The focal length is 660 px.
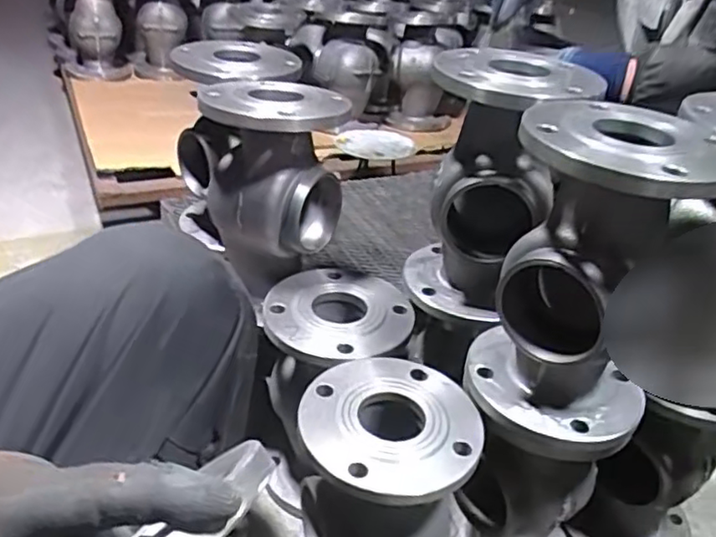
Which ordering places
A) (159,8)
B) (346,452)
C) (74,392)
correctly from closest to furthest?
(74,392) → (346,452) → (159,8)

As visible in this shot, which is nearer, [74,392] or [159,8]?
[74,392]

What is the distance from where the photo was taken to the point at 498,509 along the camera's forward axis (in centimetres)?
72.0

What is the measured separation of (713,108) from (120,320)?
58.2 centimetres

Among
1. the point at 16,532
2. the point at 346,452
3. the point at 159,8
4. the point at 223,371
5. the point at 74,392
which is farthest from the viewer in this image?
the point at 159,8

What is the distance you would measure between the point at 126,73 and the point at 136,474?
76.27 inches

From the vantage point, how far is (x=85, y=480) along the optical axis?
0.252 meters

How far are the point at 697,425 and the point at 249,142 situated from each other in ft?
1.887

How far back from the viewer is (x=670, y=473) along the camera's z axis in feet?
2.351

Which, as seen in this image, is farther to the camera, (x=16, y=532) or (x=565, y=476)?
(x=565, y=476)

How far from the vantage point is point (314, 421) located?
2.038ft

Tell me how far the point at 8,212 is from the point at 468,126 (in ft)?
3.906

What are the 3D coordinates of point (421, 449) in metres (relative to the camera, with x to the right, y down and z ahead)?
(0.058, 0.166, 0.601)

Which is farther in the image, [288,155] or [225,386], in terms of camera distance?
[288,155]

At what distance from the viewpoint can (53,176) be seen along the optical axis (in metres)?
1.635

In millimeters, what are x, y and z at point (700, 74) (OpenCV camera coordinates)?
(507, -287, 972)

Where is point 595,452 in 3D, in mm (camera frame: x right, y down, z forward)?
(251, 194, 693)

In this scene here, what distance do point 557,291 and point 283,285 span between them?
1.089 ft

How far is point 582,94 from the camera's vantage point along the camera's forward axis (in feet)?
2.100

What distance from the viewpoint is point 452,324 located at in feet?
2.553

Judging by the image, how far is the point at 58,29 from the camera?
2.162 meters

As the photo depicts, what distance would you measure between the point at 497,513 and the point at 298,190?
1.404 feet

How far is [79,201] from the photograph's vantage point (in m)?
1.492
